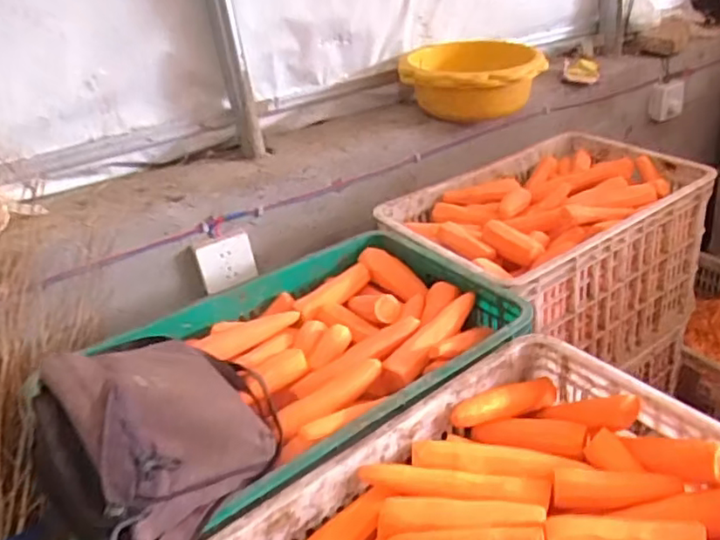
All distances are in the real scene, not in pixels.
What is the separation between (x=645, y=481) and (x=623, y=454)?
0.121 ft

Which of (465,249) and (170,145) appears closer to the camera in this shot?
(465,249)

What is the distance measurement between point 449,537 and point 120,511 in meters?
0.265

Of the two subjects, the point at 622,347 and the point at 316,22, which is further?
the point at 316,22

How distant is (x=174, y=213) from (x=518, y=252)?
21.16 inches

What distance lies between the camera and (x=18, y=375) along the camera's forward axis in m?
0.841

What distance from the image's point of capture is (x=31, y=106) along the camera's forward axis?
3.302 feet

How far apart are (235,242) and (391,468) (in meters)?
0.561

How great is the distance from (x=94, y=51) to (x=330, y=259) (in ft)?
1.659

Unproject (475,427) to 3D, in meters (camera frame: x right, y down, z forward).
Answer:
(0.122, 0.165, 0.633)

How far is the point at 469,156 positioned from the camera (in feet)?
4.109

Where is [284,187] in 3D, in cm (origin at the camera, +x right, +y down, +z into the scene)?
(-12.4, -14.4, 106.3)

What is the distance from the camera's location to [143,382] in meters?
0.620

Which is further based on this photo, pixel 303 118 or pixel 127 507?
pixel 303 118

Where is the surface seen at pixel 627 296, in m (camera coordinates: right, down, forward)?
(0.440, 0.043, 0.953)

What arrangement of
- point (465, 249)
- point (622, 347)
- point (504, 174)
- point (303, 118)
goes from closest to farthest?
point (465, 249), point (622, 347), point (504, 174), point (303, 118)

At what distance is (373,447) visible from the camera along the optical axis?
0.582m

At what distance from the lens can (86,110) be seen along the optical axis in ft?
3.449

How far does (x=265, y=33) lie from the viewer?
3.733 ft

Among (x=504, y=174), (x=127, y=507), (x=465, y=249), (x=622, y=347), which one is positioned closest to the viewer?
(x=127, y=507)

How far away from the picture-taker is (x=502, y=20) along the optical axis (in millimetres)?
1379

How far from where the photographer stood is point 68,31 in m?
0.986

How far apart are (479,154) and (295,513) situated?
901mm
